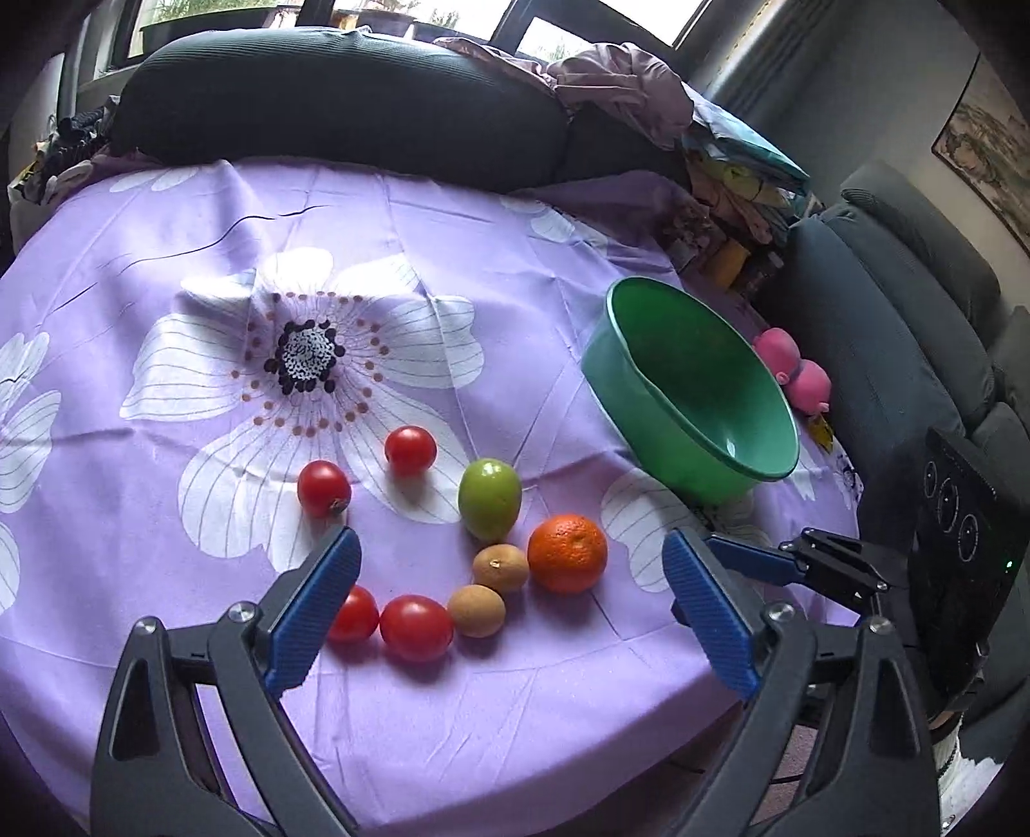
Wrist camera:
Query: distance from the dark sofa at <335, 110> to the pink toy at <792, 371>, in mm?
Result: around 809 millimeters
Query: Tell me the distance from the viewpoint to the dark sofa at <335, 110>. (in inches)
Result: around 14.6 inches
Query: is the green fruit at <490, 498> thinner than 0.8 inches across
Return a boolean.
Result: false
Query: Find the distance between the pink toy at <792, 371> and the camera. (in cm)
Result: around 54.7 centimeters
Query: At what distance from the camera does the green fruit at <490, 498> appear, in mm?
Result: around 193 millimeters
